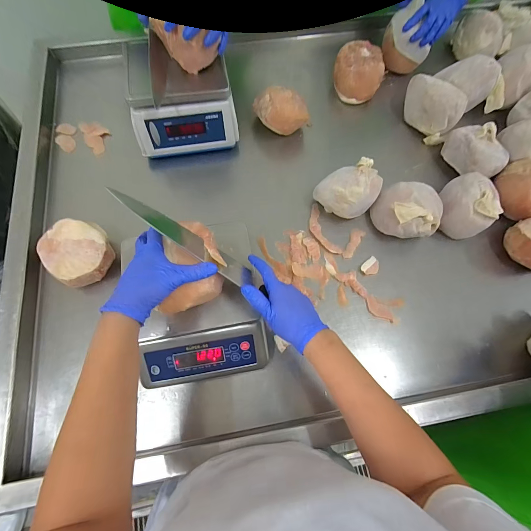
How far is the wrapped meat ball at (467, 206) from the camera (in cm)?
65.8
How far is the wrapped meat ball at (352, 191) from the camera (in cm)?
63.9
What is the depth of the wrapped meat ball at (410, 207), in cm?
63.9
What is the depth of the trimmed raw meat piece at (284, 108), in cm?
71.1
